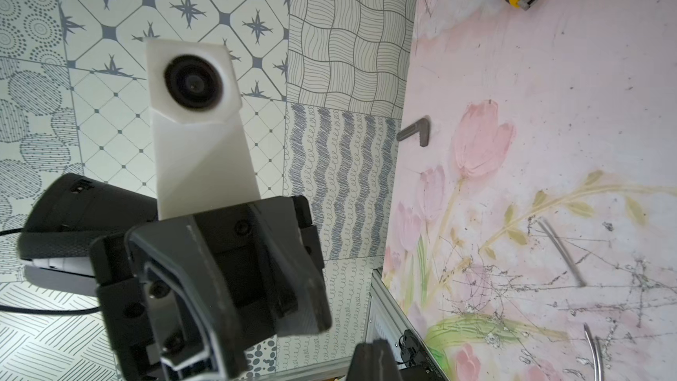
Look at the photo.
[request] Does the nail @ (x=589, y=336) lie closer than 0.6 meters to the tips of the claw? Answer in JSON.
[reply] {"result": true}
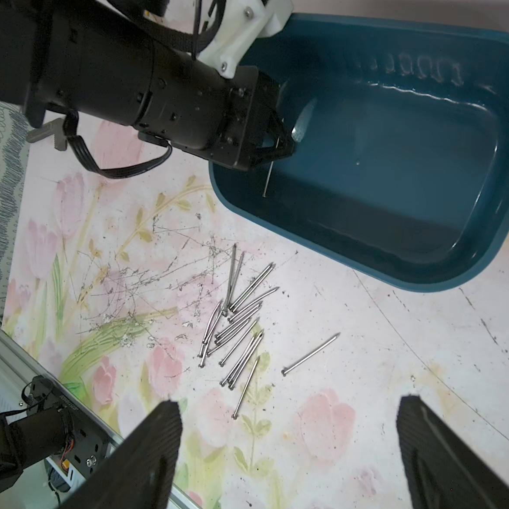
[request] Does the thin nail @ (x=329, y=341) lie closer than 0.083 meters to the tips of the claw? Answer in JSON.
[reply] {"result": false}
